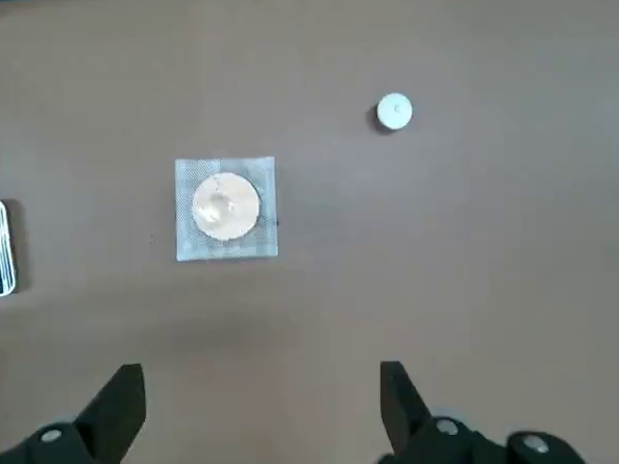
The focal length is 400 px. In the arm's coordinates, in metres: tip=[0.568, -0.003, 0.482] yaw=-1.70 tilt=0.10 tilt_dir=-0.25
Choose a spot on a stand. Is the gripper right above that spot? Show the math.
Stand: pixel (225, 208)
Going straight down, the gripper lands at: (280, 254)
Offset right in the picture ≈ -0.066 m
Offset up in the picture ≈ 0.070 m
Picture right, in the arm's axes = (cos(yaw), sin(yaw)) = (cos(-1.70), sin(-1.70)) = (-0.129, -0.992)
Picture up, in the arm's axes = (-sin(yaw), cos(yaw)) = (0.992, -0.129)
Move = offset right × picture right + offset up × picture up = -0.066 × (-0.129, -0.992) + 0.070 × (0.992, -0.129) = (0.078, 0.056) m
Target = tip + move = (0.568, -0.003) + (0.078, 0.056) = (0.646, 0.053) m
Distance to move = √(0.078² + 0.056²) = 0.096 m
Lined up (within 0.02 m)? 0.096 ≥ 0.02, so no
